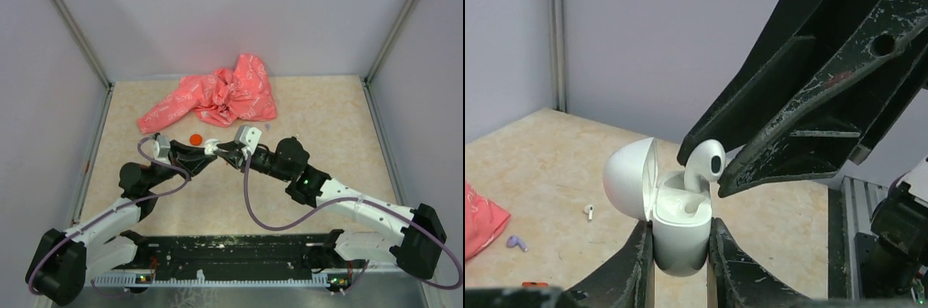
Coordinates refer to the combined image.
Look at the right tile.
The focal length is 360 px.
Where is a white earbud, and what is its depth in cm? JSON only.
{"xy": [703, 161], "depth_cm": 12.6}
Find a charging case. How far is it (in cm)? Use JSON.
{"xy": [682, 247], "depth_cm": 11.9}
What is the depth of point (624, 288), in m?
0.08
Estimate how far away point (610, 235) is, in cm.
53.8
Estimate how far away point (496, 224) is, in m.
0.50
